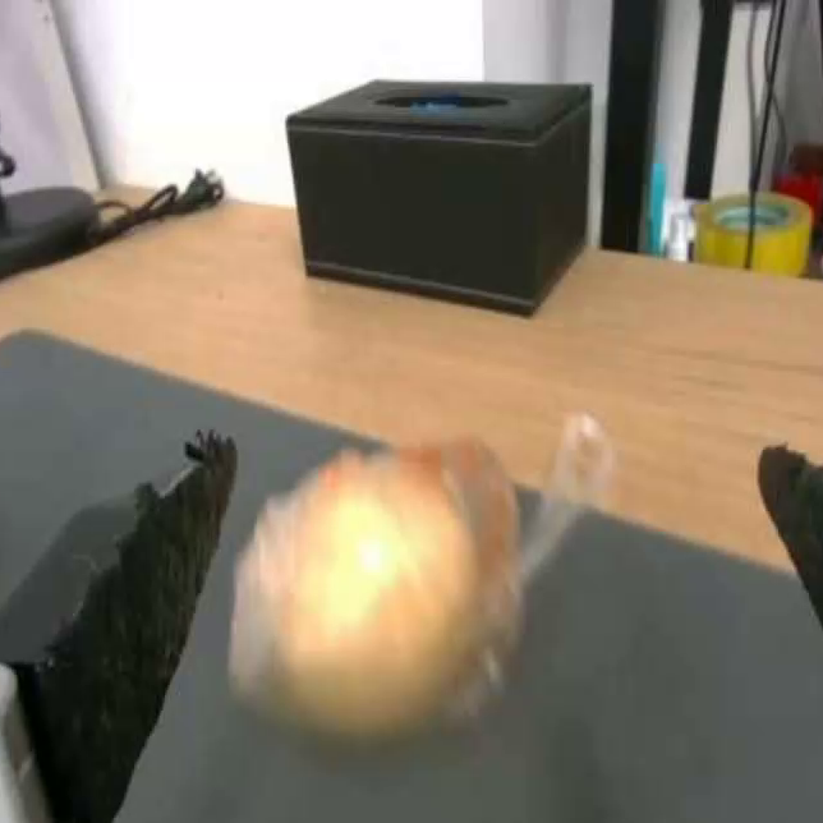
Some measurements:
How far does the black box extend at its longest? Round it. 22cm.
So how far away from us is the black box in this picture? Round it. 42cm.
